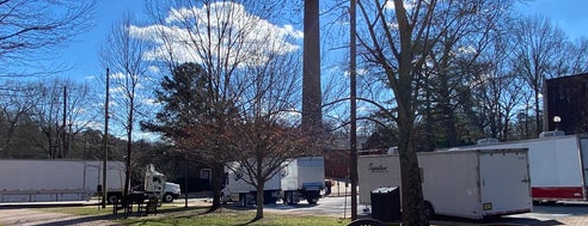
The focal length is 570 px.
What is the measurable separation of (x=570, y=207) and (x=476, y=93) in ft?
98.0

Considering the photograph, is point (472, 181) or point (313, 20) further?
point (472, 181)

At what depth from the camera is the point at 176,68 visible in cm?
2575

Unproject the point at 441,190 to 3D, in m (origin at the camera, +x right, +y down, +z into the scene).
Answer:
(4.79, 2.52, 18.40)

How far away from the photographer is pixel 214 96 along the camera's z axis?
77.8 ft

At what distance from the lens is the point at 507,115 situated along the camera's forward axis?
5633 cm

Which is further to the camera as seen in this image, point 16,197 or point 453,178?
point 16,197

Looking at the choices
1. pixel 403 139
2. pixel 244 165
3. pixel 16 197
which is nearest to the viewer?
pixel 403 139

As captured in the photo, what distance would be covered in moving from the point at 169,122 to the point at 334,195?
15775 mm

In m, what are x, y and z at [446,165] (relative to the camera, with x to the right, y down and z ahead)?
(4.89, 1.69, 18.22)

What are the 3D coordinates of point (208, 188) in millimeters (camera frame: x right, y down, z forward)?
(-9584, 8458, 64041)

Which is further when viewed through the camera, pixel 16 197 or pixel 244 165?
pixel 16 197

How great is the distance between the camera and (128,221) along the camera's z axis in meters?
19.9

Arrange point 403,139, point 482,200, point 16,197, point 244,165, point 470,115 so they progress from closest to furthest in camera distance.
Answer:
point 403,139 < point 482,200 < point 244,165 < point 16,197 < point 470,115

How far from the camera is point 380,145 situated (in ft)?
150

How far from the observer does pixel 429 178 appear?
18960 millimetres

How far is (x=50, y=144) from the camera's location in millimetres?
60519

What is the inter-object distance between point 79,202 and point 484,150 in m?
32.7

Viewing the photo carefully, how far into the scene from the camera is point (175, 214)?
23.4 metres

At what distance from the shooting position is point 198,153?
2396 centimetres

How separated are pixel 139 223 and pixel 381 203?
8.88 m

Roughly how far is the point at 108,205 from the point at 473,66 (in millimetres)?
24882

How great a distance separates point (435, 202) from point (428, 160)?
1.40 meters
